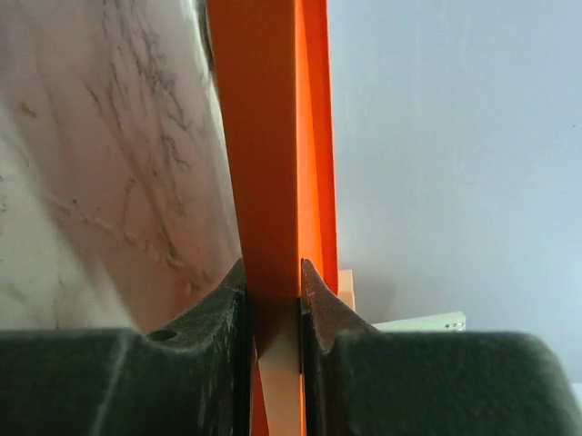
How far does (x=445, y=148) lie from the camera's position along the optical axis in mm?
681

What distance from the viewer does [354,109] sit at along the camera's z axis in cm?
67.8

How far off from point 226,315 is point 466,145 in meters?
0.70

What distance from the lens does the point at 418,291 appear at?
0.81 metres

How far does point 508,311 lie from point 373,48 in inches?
25.13

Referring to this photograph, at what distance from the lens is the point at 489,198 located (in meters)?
0.71

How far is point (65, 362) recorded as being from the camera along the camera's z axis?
3.2cm

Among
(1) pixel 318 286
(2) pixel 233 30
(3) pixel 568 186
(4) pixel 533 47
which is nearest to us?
(2) pixel 233 30

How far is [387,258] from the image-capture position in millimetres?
786

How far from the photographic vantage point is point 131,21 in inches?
6.87

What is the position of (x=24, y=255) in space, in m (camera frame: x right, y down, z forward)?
(-0.083, 0.011, 0.108)

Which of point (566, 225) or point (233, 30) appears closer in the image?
point (233, 30)

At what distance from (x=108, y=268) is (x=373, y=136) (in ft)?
2.04

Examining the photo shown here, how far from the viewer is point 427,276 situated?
790 mm

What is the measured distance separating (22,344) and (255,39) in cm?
6.0

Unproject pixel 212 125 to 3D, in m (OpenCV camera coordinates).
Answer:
(-0.062, -0.072, 0.271)

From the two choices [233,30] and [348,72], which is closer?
[233,30]

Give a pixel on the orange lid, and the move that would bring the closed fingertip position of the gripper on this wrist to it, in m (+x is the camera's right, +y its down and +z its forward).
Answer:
(264, 136), offset (-0.001, -0.038, -0.072)
